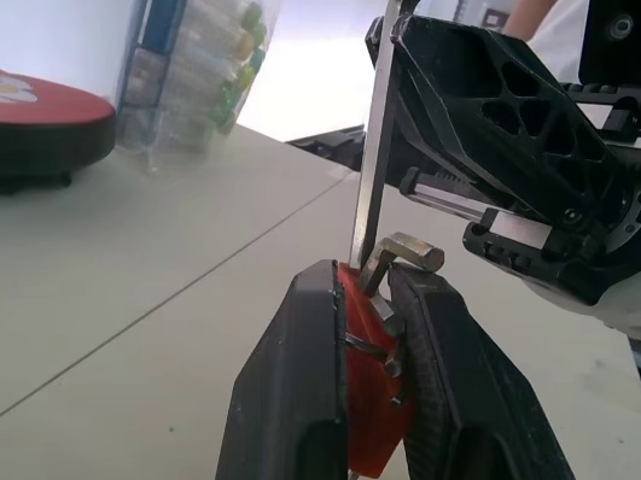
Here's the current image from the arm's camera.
- how far away is pixel (467, 63) from the camera in this shot
[A] 9.0 cm [B] 4.3 cm
- [A] 9.0 cm
- When you look at this photo, can you tell me which of the two, pixel (411, 340) or pixel (129, 356), is positioned farther away from the camera that took it?
[A] pixel (411, 340) [B] pixel (129, 356)
- [B] pixel (129, 356)
- Estimate depth: pixel (419, 329).
[A] 3.9 cm [B] 2.1 cm [C] 7.3 cm [D] 13.7 cm
- [C] 7.3 cm
- Please report the distance between the lens and pixel (413, 282).
[A] 8.3 cm [B] 4.5 cm [C] 2.5 cm [D] 15.2 cm
- [A] 8.3 cm
- What's the distance from my viewpoint to pixel (545, 432)?
[A] 6.2 cm [B] 3.9 cm
- [A] 6.2 cm
- Please tell me the depth of pixel (380, 366) as seen from the camera.
[A] 7.8 cm [B] 16.5 cm
- [A] 7.8 cm
